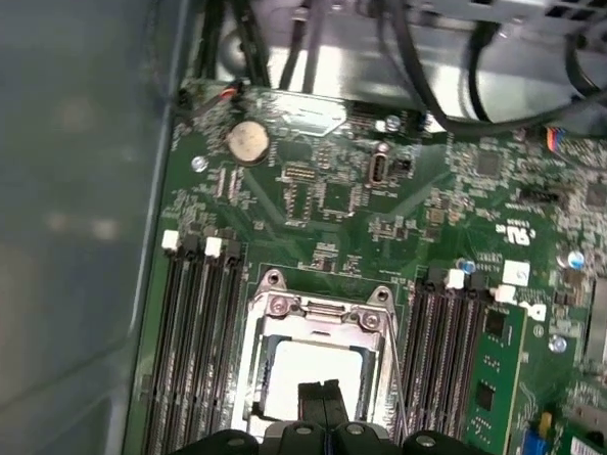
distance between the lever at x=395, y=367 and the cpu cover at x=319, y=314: 0.048 metres
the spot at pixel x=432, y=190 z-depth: 0.209 metres
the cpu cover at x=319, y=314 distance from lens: 0.200 metres
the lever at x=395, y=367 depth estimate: 0.203 metres
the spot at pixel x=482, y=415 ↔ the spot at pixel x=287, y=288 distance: 0.109 metres
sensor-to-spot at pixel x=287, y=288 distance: 0.206 metres
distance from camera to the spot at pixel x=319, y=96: 0.209 metres
